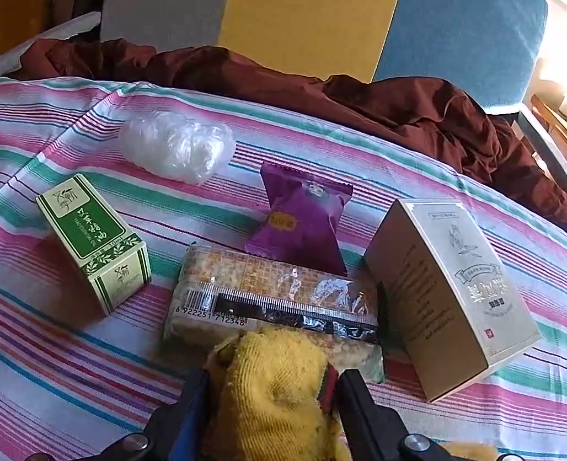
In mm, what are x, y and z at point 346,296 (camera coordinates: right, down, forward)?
(31, 32, 161)

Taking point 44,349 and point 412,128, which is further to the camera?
point 412,128

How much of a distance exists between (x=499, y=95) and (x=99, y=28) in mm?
1070

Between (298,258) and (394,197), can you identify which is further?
(394,197)

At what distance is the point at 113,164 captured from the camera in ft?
0.71

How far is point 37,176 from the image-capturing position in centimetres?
20.9

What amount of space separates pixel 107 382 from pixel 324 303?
0.11 metres

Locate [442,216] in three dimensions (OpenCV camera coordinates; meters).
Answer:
(0.085, -0.010, 0.170)

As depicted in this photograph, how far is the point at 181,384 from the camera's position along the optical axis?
0.431ft

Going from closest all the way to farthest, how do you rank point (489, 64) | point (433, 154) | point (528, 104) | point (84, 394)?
1. point (84, 394)
2. point (433, 154)
3. point (489, 64)
4. point (528, 104)

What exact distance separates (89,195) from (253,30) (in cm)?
72.5

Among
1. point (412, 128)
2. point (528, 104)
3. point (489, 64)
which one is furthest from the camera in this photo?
point (528, 104)

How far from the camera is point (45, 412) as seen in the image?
0.345 feet

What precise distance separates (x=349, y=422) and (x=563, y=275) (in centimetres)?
30.4

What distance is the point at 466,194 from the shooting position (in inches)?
11.16

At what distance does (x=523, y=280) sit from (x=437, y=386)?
15.2 centimetres

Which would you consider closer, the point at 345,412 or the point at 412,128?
the point at 345,412

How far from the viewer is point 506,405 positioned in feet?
0.49

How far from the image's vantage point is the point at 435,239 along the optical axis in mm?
157

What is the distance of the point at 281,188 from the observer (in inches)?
7.62

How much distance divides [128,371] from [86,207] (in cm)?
8.4

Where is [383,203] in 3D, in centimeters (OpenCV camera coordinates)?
(7.4, -2.1, 24.4)

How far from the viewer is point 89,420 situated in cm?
11.0
